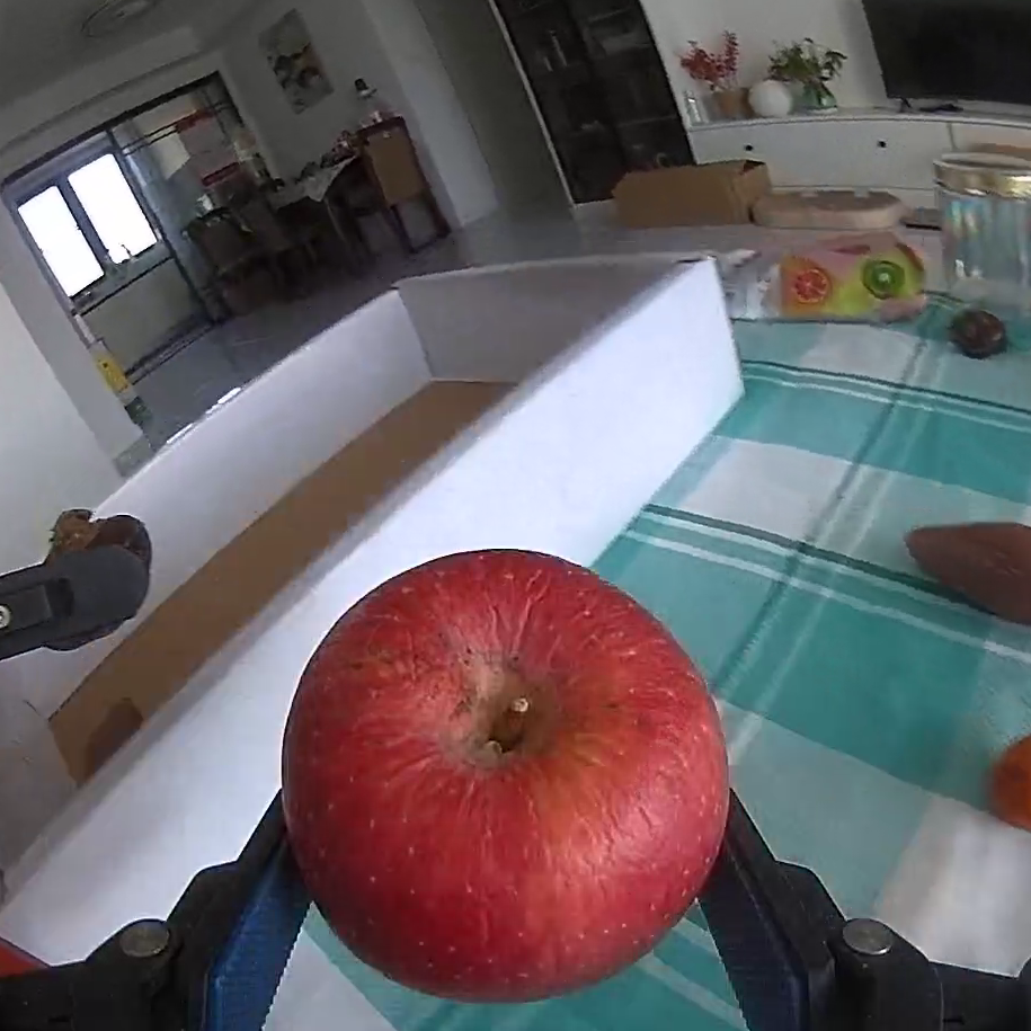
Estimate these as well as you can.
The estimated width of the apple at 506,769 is 2 in.
